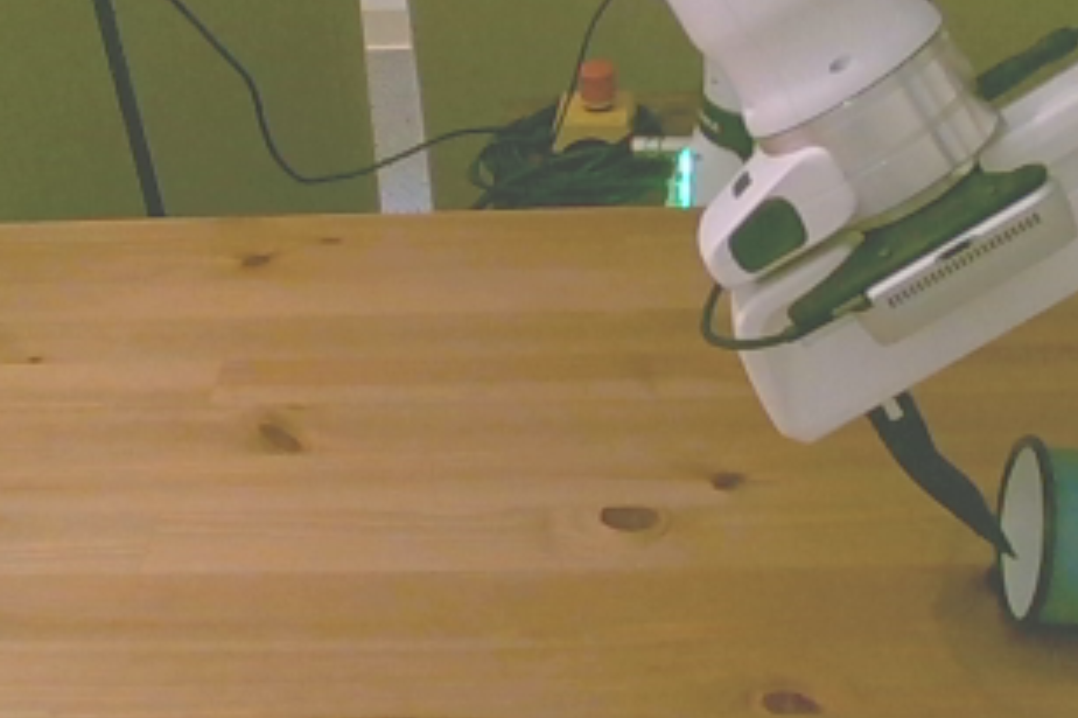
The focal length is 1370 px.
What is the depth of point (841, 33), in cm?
50.3
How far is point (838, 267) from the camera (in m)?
0.551
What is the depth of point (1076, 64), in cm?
53.7
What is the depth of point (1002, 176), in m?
0.539
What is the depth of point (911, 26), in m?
0.509
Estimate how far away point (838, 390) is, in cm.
57.2
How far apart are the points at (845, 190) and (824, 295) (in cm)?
5.6
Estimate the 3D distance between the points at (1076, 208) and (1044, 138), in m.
0.032
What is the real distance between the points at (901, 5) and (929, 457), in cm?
19.5
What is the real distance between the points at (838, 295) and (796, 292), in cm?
1.9
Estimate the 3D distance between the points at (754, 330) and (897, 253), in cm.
6.5
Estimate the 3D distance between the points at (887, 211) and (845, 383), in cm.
7.8
